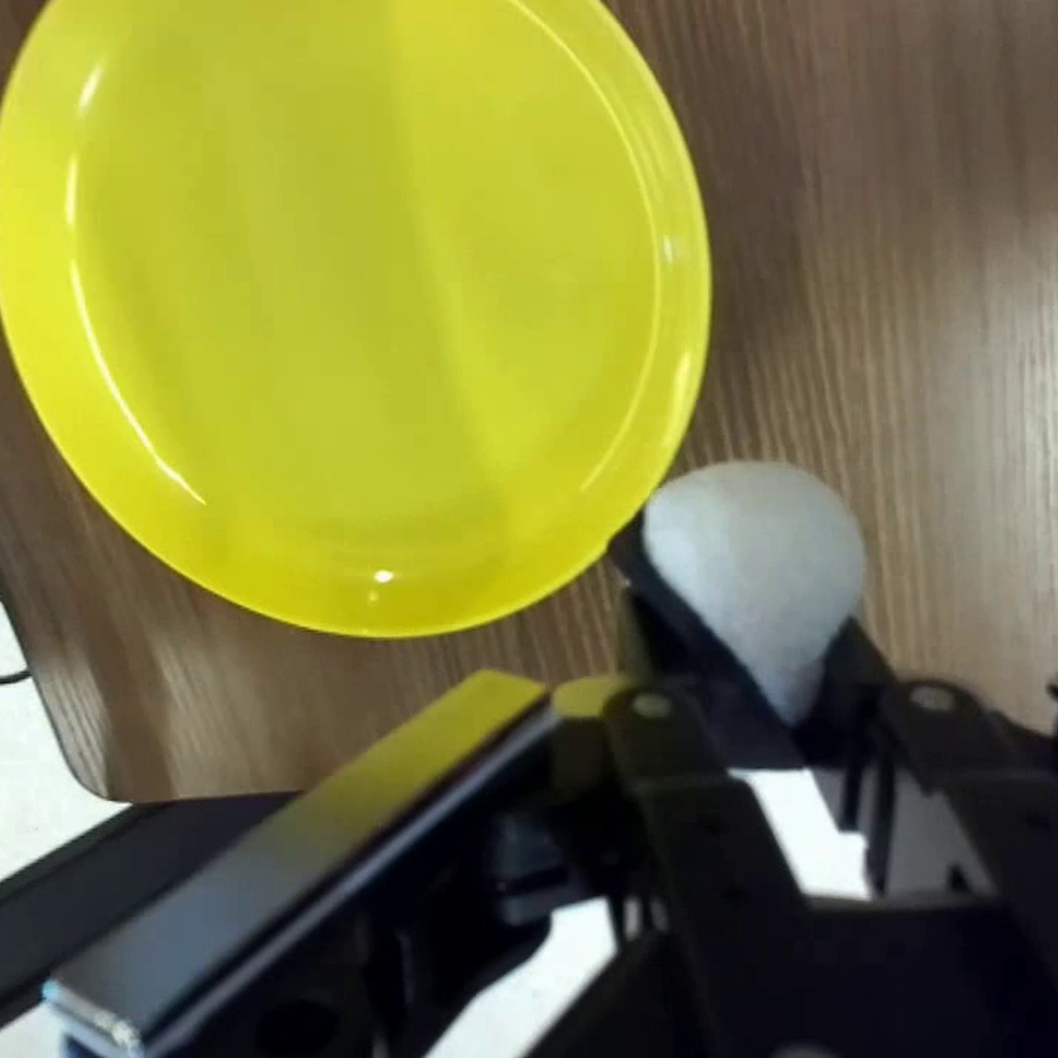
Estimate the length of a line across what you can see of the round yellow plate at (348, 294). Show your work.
Real size ≈ 18.9 cm
Edge pixels: (0, 319), (710, 319)
Size in pixels = 710 - 0 = 710 px
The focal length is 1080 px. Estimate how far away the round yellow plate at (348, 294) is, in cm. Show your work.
Depth = focal length * real size / size in pixels = 1080 * 18.9 / 710 = 28.7 cm
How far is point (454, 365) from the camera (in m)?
0.288
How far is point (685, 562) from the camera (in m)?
0.148
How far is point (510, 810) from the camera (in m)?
0.109
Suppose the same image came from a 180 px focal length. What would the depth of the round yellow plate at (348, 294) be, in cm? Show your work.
Depth = focal length * real size / size in pixels = 180 * 18.9 / 710 = 4.8 cm
